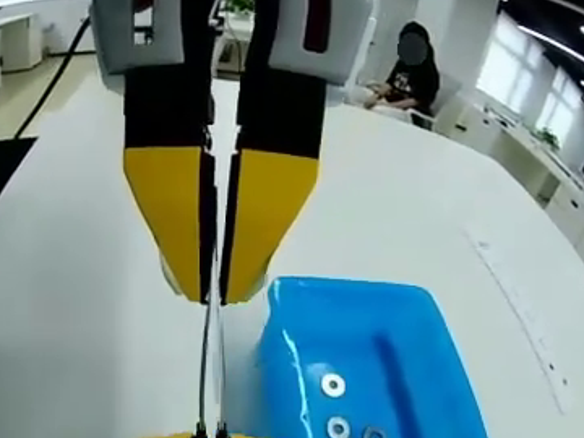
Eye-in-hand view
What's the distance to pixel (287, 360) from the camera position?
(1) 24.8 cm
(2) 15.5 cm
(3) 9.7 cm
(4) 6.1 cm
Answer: (2)
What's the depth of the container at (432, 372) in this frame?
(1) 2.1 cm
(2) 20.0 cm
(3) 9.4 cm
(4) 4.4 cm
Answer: (2)
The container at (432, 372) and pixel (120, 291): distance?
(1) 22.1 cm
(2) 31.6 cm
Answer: (1)
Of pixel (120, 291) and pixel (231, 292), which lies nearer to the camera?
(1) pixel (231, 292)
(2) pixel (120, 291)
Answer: (1)
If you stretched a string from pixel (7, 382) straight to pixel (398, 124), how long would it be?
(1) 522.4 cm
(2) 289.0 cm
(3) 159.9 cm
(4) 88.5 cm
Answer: (4)
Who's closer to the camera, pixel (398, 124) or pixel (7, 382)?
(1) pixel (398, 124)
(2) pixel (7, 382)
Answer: (2)
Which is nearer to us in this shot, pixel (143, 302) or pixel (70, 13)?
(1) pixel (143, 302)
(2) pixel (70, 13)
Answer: (1)
